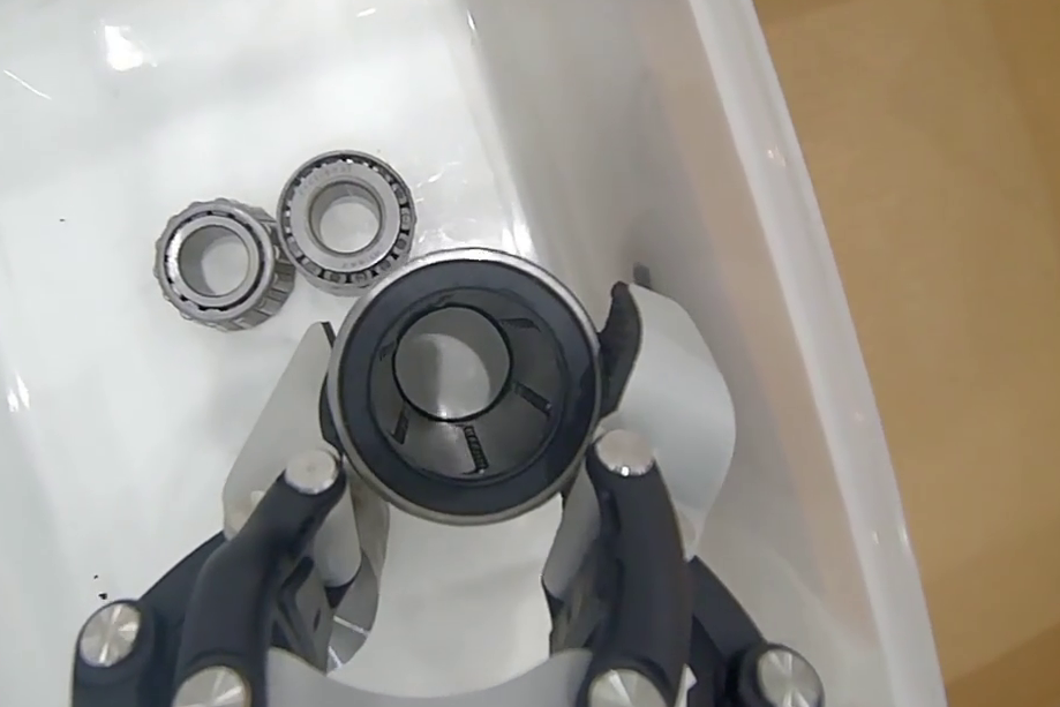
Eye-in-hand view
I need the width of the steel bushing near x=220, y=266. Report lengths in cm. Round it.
Approximately 3 cm
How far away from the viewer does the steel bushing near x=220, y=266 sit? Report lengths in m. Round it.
Approximately 0.16 m
